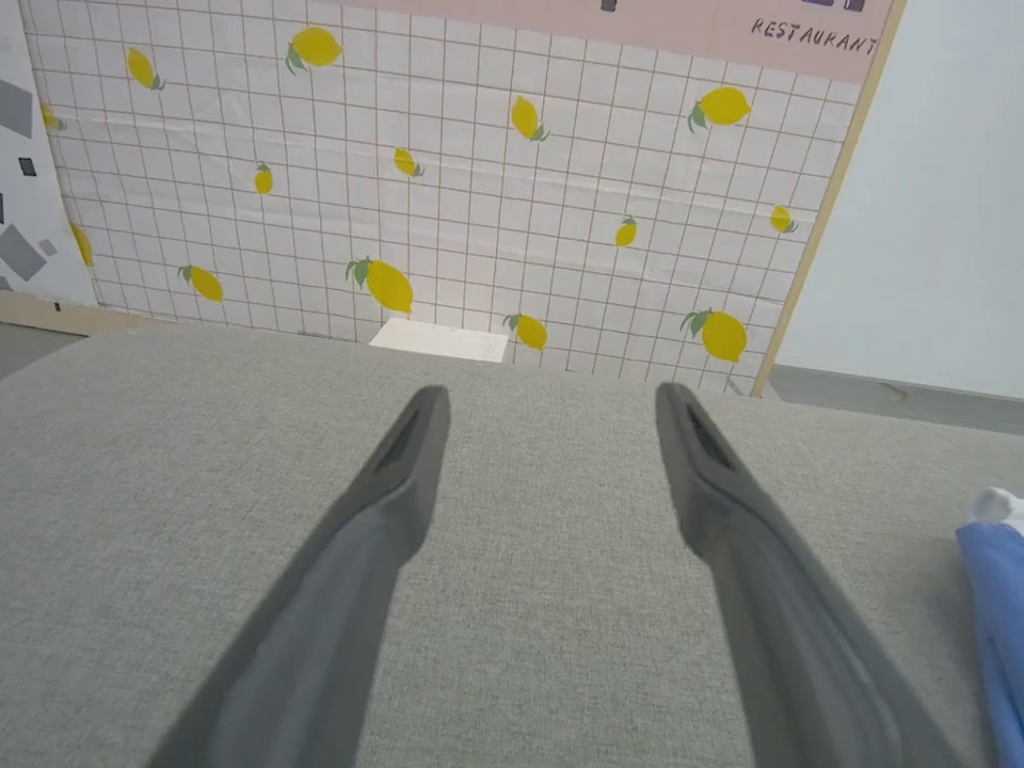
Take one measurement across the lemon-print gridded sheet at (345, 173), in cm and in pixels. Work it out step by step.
Physical size ≈ 126.7 cm
Edges: (50, 134), (808, 235)
Size in pixels = √((808 - 50)² + (235 - 134)²) = 765 px
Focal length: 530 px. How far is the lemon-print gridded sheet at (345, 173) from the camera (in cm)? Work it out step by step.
Distance from the camera = focal length × physical size / size in pixels = 530 × 126.7 / 765 = 87.8 cm
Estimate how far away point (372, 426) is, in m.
0.333
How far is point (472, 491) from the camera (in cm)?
28.8
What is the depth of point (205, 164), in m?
0.858
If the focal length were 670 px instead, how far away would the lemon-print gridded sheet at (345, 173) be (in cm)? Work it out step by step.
Distance from the camera = focal length × physical size / size in pixels = 670 × 126.7 / 765 = 111.0 cm
